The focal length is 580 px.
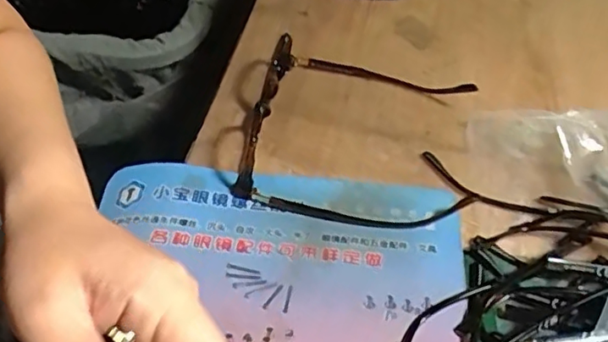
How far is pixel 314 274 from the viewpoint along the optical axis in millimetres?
347

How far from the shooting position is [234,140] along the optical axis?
1.352ft

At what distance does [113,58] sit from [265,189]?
0.344 meters

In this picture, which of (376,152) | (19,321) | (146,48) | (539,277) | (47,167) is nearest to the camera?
(19,321)

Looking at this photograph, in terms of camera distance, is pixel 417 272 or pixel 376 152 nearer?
pixel 417 272

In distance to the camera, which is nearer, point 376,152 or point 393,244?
point 393,244

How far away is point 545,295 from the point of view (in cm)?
33.9

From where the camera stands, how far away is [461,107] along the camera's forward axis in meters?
0.435

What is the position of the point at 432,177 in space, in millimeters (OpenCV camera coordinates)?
(88, 4, 396)

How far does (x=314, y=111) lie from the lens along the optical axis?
17.18 inches

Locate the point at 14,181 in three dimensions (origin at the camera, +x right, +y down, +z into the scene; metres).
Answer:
(-0.124, 0.005, 0.249)

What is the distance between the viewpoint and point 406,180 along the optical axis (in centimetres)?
39.2

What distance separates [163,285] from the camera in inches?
8.10

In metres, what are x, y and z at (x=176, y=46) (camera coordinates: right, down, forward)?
(-0.142, -0.139, 0.648)

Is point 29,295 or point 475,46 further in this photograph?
point 475,46

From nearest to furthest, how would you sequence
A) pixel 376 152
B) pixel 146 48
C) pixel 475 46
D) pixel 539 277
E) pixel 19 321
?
pixel 19 321, pixel 539 277, pixel 376 152, pixel 475 46, pixel 146 48

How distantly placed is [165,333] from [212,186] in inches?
7.35

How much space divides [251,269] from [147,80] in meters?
0.380

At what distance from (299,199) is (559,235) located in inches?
6.58

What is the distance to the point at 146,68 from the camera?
64.2 cm

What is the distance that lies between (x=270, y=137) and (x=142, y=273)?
0.215 metres

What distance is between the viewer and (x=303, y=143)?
410 mm

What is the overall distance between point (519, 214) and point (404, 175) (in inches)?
3.11
